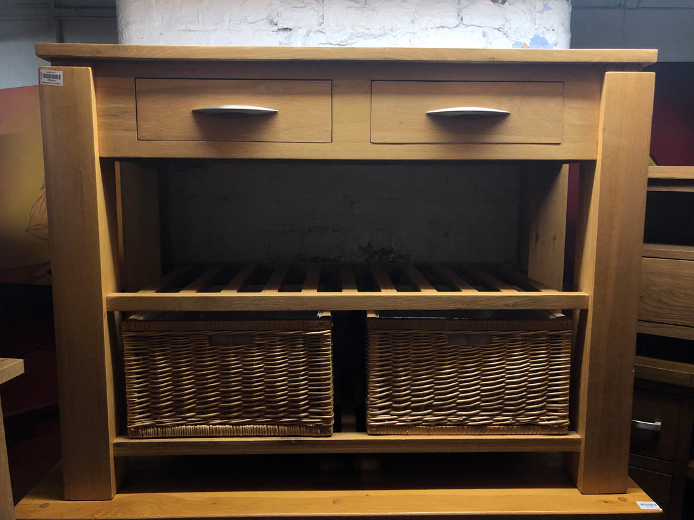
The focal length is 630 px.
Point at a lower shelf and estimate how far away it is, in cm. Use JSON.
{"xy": [349, 446], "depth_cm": 118.1}
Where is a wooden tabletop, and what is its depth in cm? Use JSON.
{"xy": [339, 55], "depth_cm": 110.5}
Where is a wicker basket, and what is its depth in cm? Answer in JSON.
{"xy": [227, 375], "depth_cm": 117.5}
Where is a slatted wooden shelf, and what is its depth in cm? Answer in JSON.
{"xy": [349, 290], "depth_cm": 120.0}
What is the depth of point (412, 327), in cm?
117.7
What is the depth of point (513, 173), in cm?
161.3
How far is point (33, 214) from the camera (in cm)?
165.1
